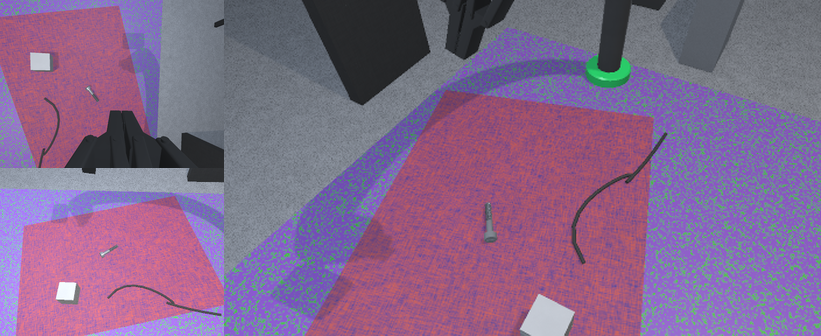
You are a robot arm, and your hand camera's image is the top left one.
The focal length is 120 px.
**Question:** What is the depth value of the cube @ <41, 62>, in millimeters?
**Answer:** 321 millimeters.

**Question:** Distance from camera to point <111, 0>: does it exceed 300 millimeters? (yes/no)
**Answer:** Yes.

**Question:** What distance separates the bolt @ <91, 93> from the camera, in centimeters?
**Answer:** 39.5 centimeters.

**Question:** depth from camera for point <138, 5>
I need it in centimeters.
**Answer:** 45.8 centimeters.

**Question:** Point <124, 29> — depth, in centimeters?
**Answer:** 44.2 centimeters.

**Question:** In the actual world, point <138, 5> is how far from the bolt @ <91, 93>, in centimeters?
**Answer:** 38.7 centimeters.

